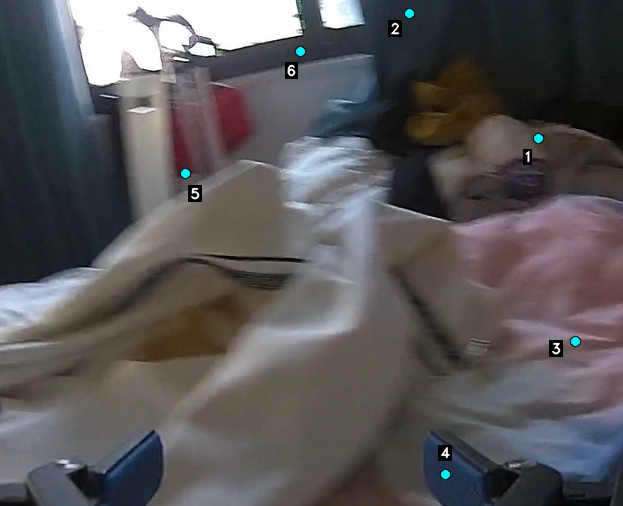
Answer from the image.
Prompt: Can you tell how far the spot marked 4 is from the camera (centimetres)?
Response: 11

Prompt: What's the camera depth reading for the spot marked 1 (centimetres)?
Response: 107

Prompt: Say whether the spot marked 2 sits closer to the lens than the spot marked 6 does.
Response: yes

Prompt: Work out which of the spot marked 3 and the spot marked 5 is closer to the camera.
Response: spot marked 3

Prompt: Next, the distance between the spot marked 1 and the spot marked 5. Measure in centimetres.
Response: 92

